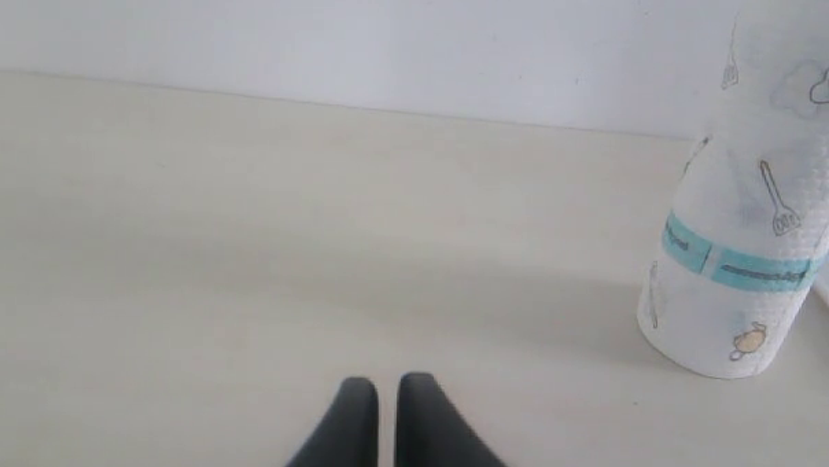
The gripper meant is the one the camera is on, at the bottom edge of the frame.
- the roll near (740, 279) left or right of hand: Right.
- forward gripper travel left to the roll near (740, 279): 0.228m.
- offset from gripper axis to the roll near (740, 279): Right: 0.181m, down: 0.054m.
